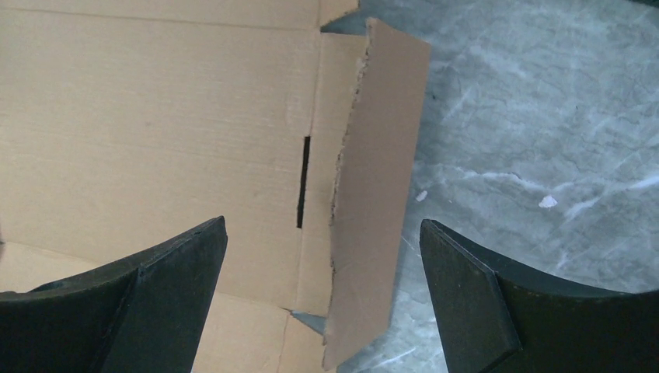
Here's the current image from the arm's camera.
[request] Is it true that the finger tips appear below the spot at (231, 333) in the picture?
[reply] No.
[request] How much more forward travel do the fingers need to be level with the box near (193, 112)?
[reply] About 107 millimetres along the axis.
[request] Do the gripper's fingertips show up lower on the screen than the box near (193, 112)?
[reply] Yes.
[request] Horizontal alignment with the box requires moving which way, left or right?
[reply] Left.
